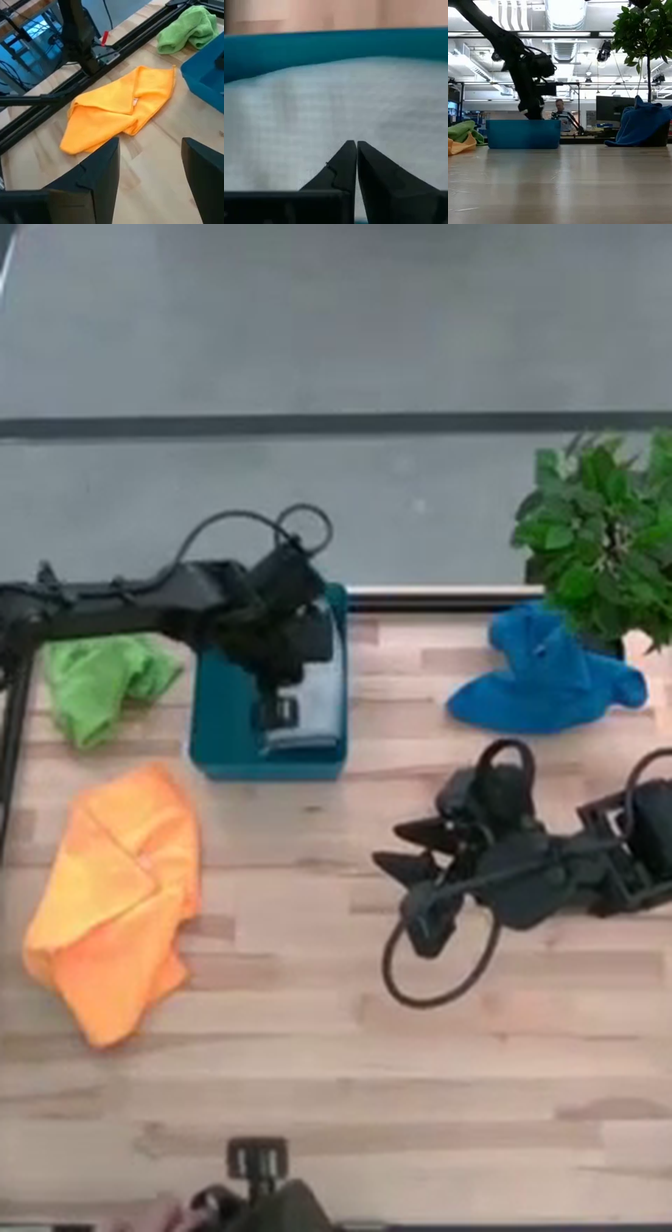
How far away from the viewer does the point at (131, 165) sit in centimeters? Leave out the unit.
40.6

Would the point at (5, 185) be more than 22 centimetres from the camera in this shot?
Yes

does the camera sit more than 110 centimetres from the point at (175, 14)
No

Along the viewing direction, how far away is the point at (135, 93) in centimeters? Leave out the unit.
49.2

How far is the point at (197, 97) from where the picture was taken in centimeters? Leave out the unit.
42.6

